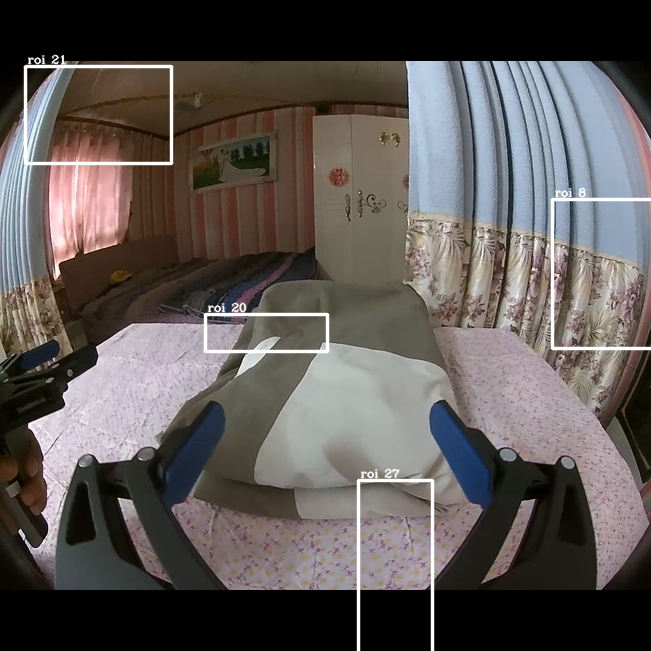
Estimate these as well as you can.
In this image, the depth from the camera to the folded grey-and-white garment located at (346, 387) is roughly 20.2 cm.
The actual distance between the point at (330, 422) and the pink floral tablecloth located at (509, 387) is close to 29.8 cm.
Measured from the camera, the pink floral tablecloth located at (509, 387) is 29.3 cm away.
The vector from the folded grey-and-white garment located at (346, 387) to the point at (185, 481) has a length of 15.3 cm.
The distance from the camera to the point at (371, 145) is 202.8 cm.
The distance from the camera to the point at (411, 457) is 14.1 cm.
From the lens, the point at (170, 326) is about 55.1 cm away.
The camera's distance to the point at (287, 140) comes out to 249.9 cm.
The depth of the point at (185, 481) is 6.3 cm.
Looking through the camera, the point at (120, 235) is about 208.9 cm away.
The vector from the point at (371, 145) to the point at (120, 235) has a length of 302.8 cm.
